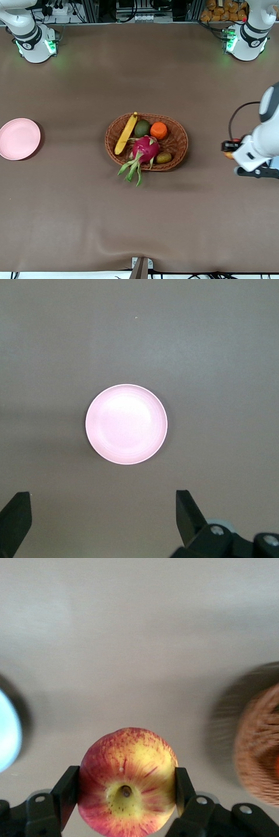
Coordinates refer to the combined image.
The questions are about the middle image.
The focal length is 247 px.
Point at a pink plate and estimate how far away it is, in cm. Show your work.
Location: (125, 424)
Opposite edges: (85, 424), (168, 424)
Size in pixels = 168 − 85 = 83 px
Actual size ≈ 19.9 cm
Depth = focal length × actual size / size in pixels = 247 × 19.9 / 83 = 59.2 cm
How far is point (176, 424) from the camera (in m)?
0.608
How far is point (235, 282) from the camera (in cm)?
56.4
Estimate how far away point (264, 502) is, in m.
0.620
